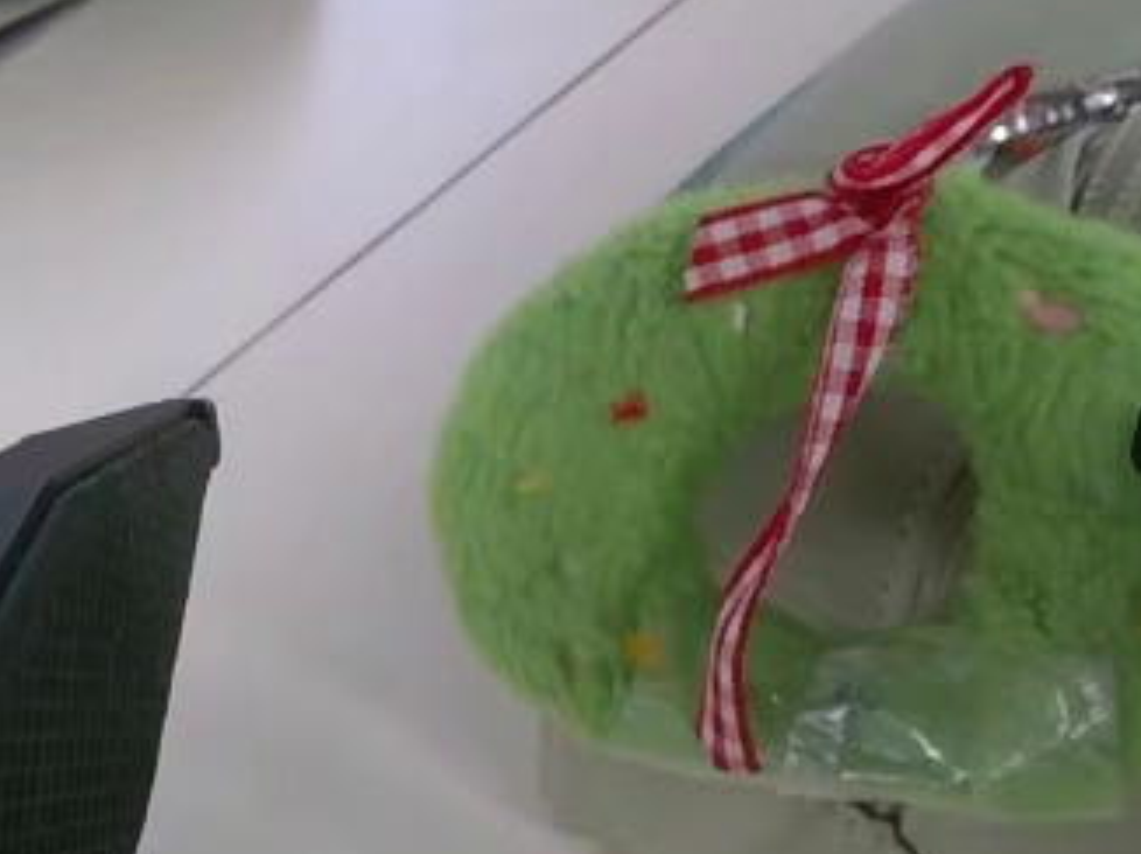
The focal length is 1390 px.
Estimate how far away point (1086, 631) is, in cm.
12.0
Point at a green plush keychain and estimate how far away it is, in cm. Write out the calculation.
Position in the image: (908, 302)
Opposite edges: (750, 196), (981, 808)
Size in pixels = √((981 − 750)² + (808 − 196)²) = 654 px
Physical size ≈ 6.0 cm
Depth = focal length × physical size ÷ size in pixels = 1390 × 6.0 ÷ 654 = 12.8 cm
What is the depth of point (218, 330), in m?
0.332
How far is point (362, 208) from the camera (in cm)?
36.1
